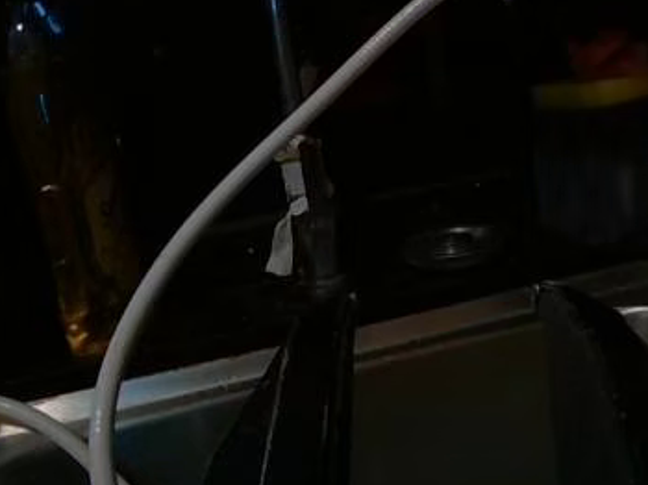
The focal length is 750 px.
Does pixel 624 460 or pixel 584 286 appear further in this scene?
pixel 584 286

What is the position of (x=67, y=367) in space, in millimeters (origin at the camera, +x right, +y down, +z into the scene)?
(-170, 83, 525)

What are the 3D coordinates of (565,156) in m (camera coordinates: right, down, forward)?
(0.190, -0.068, 0.574)

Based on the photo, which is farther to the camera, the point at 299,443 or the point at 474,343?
the point at 474,343

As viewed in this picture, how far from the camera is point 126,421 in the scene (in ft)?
1.648

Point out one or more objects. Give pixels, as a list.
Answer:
- white flexible hose [260,167]

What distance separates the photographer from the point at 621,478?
70mm

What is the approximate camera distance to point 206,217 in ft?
1.369

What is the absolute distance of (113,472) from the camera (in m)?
0.358

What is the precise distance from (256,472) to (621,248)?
0.552 metres

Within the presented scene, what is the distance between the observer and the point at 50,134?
19.31 inches

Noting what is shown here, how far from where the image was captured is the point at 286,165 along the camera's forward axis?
1.794 ft

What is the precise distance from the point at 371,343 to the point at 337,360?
433 mm

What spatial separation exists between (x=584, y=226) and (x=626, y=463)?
21.50 inches

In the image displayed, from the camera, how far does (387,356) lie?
1.693ft

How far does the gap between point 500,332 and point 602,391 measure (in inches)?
18.11

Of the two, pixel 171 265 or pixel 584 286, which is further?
pixel 584 286

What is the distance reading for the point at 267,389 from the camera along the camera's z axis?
0.273ft
